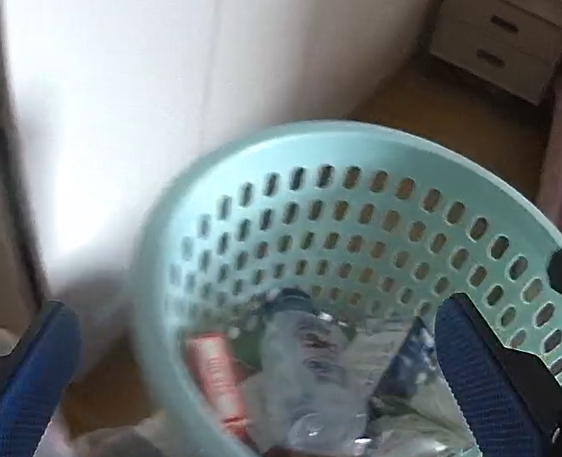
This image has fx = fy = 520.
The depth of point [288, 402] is 30.9 cm.
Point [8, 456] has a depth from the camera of 7.4 cm.
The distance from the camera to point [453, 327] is 10.7 cm.
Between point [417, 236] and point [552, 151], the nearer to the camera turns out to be point [417, 236].
